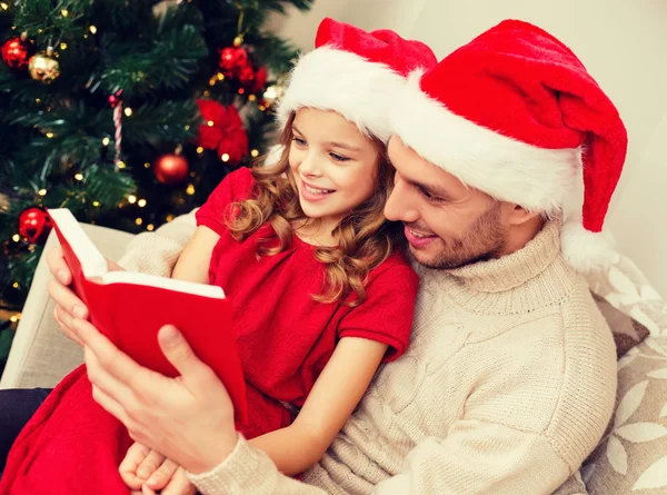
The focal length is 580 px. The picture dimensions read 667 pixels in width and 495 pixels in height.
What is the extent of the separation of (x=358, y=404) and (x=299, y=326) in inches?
8.5

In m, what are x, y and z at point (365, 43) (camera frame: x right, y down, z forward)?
(0.07, -0.42, 1.20)

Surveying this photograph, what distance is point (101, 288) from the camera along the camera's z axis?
68 centimetres

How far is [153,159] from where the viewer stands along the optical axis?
75.5 inches

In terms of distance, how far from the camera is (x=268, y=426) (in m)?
1.19

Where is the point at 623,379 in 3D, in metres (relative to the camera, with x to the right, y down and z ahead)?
(0.58, 0.26, 1.16)

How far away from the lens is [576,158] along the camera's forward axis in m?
1.03

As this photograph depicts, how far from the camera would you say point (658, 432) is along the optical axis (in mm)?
1036

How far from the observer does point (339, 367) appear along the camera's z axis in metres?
1.12

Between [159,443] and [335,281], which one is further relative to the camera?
[335,281]

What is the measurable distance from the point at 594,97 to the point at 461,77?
0.22 m

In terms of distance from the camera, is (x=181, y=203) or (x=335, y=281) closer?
(x=335, y=281)

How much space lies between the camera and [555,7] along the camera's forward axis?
157 cm

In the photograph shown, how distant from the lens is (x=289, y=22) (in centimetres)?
215

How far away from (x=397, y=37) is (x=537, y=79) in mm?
403

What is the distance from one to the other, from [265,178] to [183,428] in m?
0.73

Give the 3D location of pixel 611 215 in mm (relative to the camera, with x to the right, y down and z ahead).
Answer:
(749, -87, 1566)

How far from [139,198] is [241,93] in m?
0.49

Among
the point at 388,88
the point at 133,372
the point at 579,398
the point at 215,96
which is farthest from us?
the point at 215,96

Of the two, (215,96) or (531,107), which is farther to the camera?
(215,96)

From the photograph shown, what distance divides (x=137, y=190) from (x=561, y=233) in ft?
4.20

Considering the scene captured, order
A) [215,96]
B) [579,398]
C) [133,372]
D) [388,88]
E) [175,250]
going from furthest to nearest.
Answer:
[215,96], [175,250], [388,88], [579,398], [133,372]

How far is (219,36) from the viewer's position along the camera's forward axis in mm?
1879
